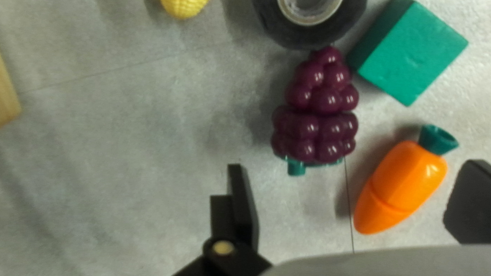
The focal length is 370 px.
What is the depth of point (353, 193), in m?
0.258
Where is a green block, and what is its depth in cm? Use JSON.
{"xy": [408, 50], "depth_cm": 18.2}
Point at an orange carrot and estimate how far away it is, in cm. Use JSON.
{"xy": [400, 188], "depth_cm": 21.7}
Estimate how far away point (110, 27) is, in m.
0.218
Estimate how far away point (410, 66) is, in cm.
18.5
